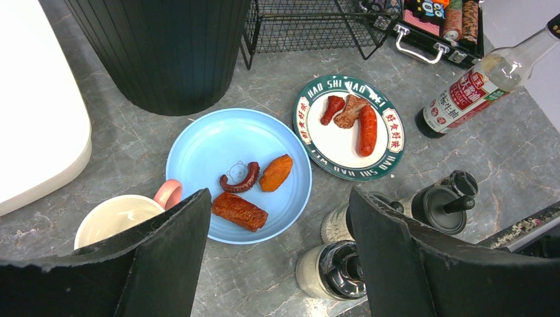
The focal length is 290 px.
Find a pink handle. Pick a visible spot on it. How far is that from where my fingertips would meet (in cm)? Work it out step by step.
Where the fingertips would meet: at (280, 195), depth ≈ 14.9 cm
Pink handle: at (169, 192), depth ≈ 30.0 cm
Ahead = object depth - fingertip depth = 30.0 - 14.9 = 15.1 cm
Right of the fingertips ≈ -11.9 cm
Down from the fingertips ≈ 1.6 cm
Distance = √(ahead² + right² + down²) = √(15.1² + (-11.9)² + 1.6²) = 19.3 cm
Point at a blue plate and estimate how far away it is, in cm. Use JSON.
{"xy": [238, 173], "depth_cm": 41.3}
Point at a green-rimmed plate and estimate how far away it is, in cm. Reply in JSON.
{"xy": [337, 145], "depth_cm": 47.1}
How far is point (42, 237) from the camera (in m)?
0.33
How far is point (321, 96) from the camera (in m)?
0.50
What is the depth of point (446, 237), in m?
0.09
